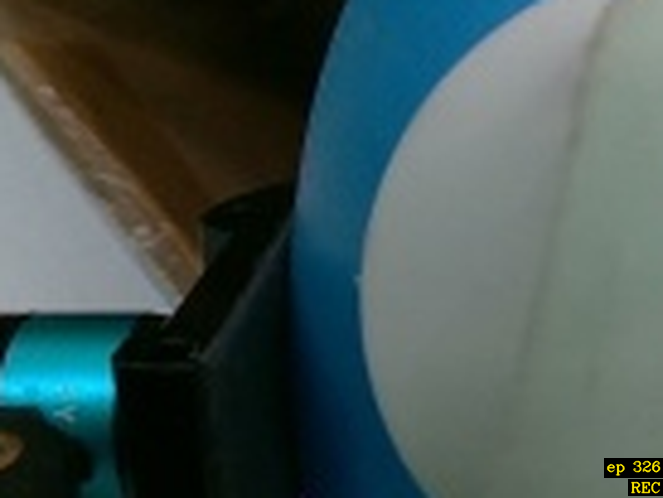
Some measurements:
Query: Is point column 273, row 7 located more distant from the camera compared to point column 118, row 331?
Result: yes
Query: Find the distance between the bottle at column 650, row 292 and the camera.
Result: 6.2 cm
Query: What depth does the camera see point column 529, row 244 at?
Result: 6.4 cm
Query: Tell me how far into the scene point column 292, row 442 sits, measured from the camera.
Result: 9.7 cm
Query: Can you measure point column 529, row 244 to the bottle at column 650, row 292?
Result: 0.8 cm
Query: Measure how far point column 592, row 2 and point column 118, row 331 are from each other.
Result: 5.0 cm
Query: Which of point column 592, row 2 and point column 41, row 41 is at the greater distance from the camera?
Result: point column 41, row 41
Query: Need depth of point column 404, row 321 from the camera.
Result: 7.1 cm
